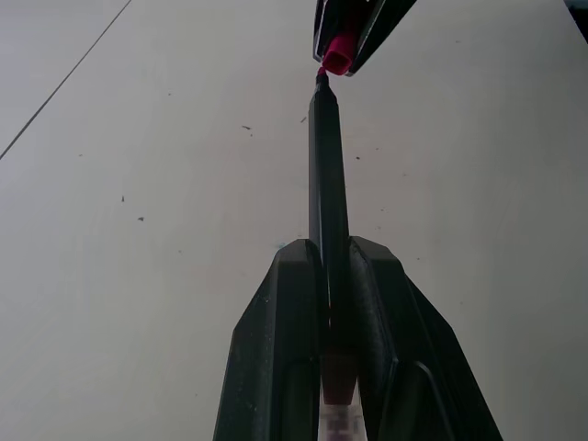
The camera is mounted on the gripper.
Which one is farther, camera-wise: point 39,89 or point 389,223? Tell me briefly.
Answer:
When point 39,89 and point 389,223 are compared by camera distance, the farther is point 39,89.
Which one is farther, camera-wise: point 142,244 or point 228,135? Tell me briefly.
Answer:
When point 142,244 and point 228,135 are compared by camera distance, the farther is point 228,135.
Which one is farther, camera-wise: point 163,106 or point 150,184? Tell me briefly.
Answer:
When point 163,106 and point 150,184 are compared by camera distance, the farther is point 163,106.
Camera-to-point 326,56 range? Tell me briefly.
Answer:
The range from the camera to point 326,56 is 11.0cm.
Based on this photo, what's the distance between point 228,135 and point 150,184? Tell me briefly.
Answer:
From point 228,135 to point 150,184 it is 5.1cm.
